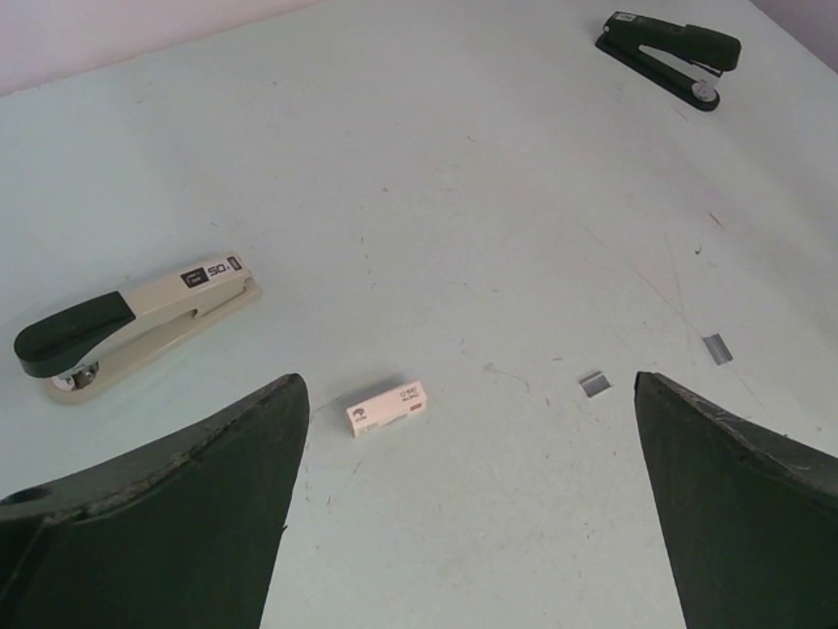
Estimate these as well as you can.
For the fingertips to be even with the small white labelled box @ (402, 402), the arm must advance 12.0 centimetres.
The left/right displacement of the stapler @ (93, 341) relative to the tool tip is 23.8 centimetres left.
Measured against the claw, the small white labelled box lies left.
